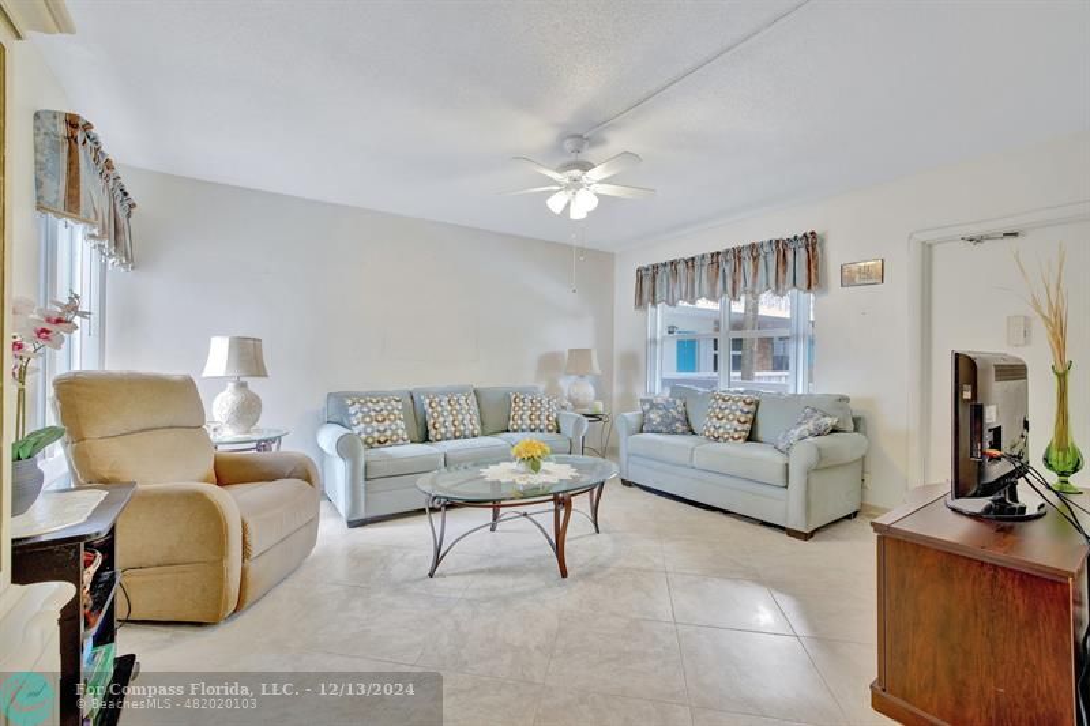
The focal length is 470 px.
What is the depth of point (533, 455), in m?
2.723
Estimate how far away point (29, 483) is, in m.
1.309
